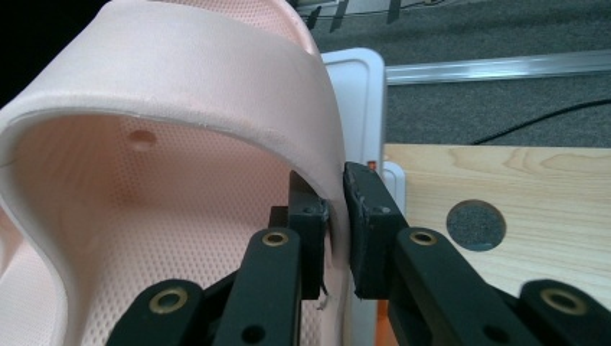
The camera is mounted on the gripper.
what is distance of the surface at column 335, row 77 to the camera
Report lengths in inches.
8.1 in.

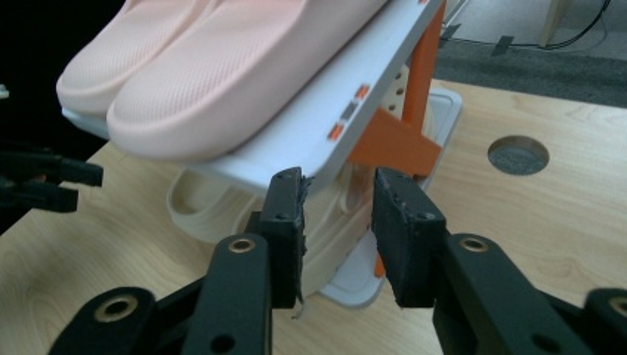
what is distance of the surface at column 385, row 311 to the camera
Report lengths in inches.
10.0 in.

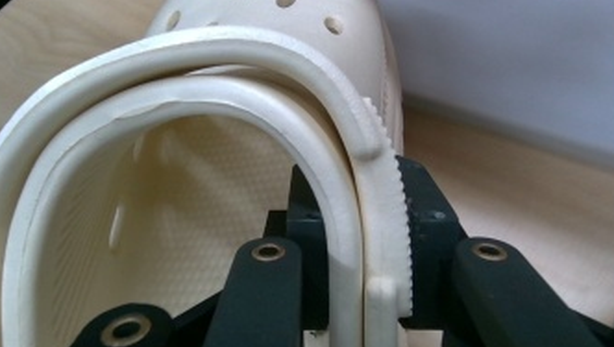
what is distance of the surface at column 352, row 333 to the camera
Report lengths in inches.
2.9 in.

